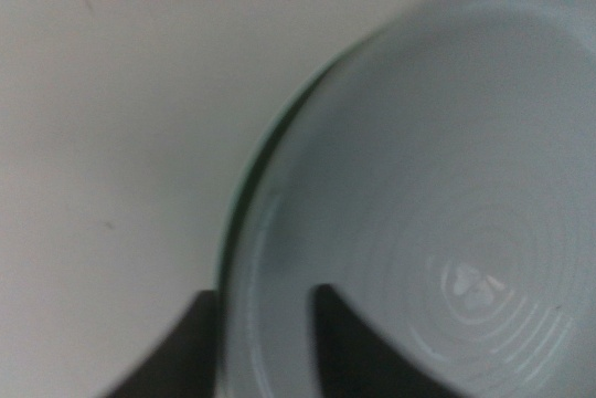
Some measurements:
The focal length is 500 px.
- How far does the TCP still need to travel forward to reach the level of the top bowl at (x=455, y=166)? Use mm. Roughly is fine. Return JSON.
- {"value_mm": 68}
- Which way to the top bowl at (x=455, y=166) from the tool tip, left or right? Return JSON.
- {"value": "right"}
- camera image wise should i go up or down to be aiming at the top bowl at (x=455, y=166)
Return JSON.
- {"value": "up"}
